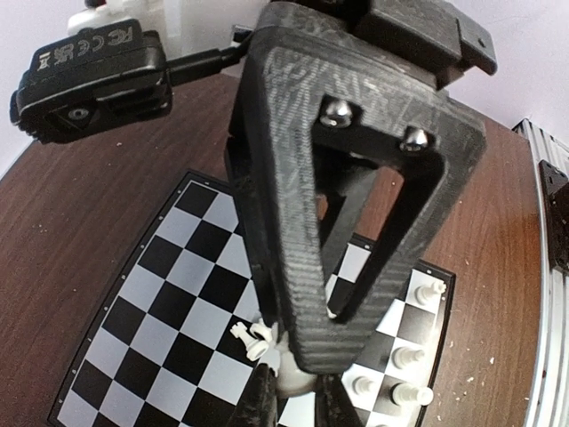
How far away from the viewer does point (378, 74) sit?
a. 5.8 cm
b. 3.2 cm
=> a.
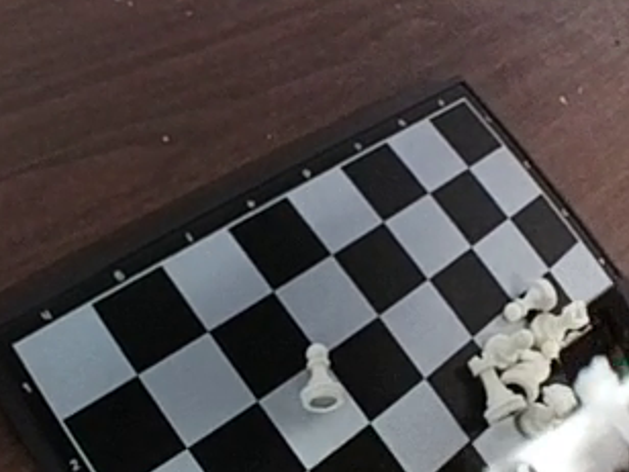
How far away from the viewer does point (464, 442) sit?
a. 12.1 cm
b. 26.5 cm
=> b.
